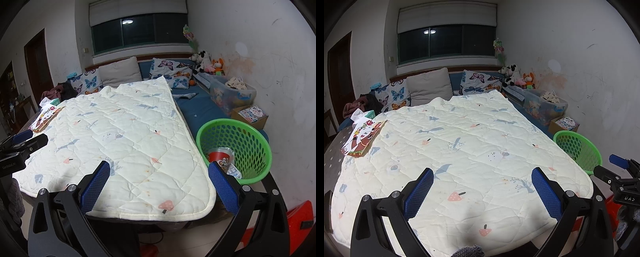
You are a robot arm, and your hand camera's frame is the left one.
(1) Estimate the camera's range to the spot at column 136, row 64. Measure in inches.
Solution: 60.3 in
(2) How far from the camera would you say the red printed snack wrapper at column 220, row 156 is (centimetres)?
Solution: 35.1 cm
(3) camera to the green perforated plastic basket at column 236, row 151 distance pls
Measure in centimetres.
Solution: 43.5 cm
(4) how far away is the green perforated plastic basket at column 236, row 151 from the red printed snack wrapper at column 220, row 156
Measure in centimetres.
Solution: 15.7 cm
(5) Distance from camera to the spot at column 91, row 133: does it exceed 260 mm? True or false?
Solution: true
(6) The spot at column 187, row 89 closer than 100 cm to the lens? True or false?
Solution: false
